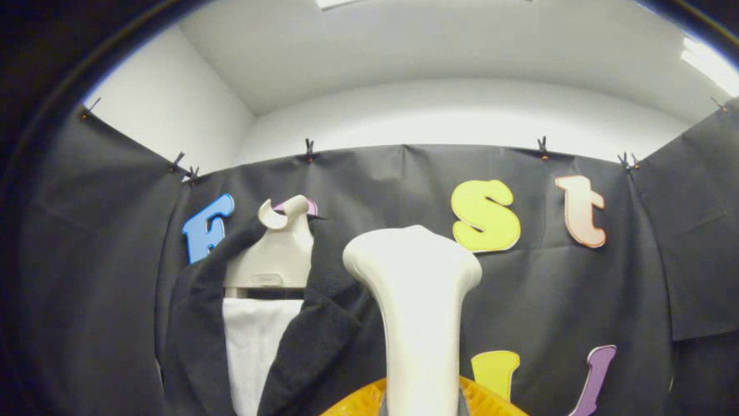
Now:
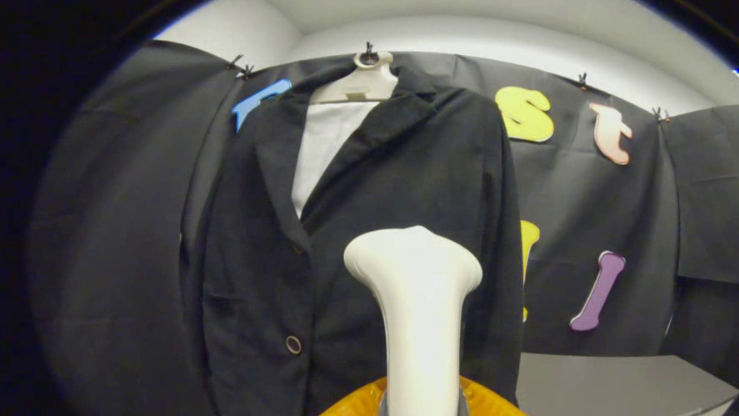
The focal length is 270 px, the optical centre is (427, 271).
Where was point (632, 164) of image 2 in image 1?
[609, 241]
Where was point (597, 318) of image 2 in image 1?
[595, 404]
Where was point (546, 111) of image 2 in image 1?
[509, 205]
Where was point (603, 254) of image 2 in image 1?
[592, 353]
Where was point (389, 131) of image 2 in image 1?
[311, 360]
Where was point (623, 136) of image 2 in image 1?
[595, 208]
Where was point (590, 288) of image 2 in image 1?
[582, 385]
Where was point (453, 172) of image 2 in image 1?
hidden
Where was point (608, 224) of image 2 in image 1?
[593, 316]
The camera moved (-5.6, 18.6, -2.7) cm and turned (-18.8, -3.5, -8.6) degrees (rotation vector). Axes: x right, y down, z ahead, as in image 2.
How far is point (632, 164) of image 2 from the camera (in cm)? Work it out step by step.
In image 1: (609, 241)
Lens distortion: too large to triangulate
Depth ≈ 65.5 cm
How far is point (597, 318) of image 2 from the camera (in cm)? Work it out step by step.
In image 1: (595, 404)
Lens distortion: too large to triangulate
Depth ≈ 79.3 cm
